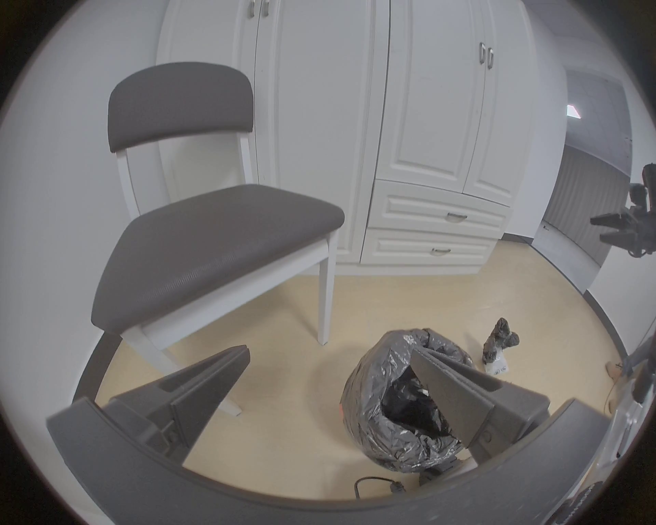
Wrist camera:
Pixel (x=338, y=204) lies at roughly 24.9 inches from the camera.
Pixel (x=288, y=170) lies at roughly 21.4 inches from the camera.
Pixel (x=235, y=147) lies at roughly 18.6 inches from the camera.
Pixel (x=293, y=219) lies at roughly 9.9 inches from the camera.
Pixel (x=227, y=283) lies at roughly 7.2 inches from the camera.
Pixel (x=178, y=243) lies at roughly 7.4 inches from the camera.
